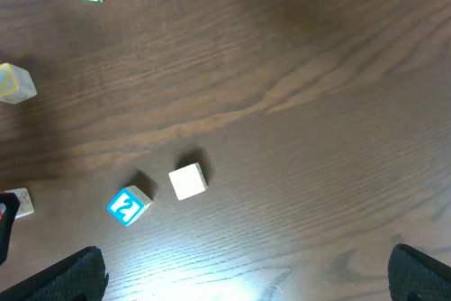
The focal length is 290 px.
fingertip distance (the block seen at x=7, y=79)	33.6 cm
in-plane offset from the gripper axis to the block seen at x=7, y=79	left by 24.3 cm and up by 2.4 cm
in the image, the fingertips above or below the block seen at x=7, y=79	below
